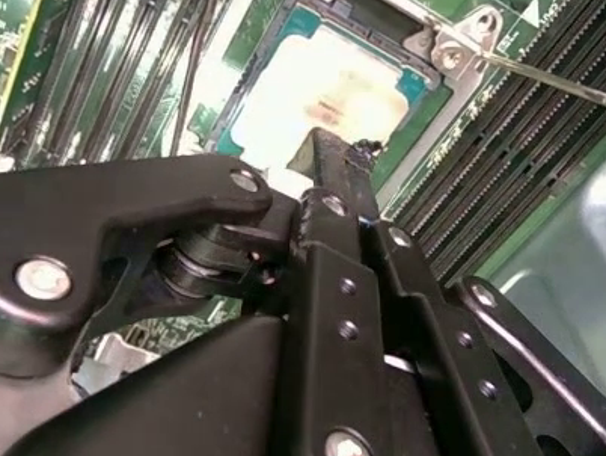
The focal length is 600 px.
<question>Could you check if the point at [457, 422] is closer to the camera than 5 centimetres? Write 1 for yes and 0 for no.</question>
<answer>0</answer>
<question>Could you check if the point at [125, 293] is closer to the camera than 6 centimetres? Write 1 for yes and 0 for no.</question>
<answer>0</answer>
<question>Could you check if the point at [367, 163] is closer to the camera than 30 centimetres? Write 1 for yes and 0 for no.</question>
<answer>1</answer>
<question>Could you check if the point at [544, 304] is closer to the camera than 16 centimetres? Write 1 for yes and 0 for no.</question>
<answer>0</answer>
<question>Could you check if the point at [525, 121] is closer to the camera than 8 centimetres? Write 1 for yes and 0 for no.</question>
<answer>0</answer>
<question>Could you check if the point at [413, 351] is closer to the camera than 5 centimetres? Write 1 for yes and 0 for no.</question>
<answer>0</answer>
